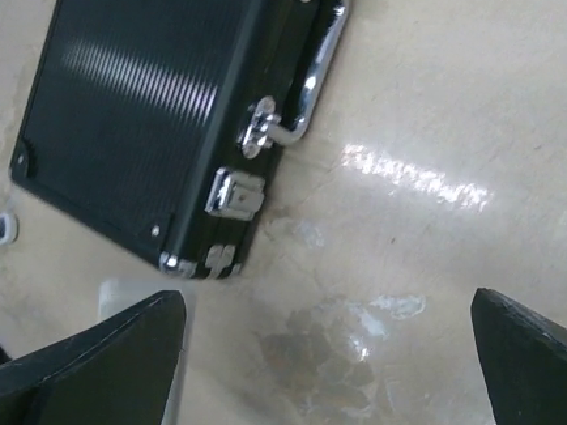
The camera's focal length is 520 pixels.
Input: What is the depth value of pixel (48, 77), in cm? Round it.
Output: 39 centimeters
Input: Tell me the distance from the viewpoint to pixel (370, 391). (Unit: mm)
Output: 286 millimeters
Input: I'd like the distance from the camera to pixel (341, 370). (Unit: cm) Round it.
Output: 30 centimeters
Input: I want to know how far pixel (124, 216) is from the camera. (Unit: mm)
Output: 331 millimeters
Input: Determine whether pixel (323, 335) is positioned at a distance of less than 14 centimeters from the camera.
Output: nope
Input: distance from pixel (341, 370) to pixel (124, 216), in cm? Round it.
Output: 16 centimeters
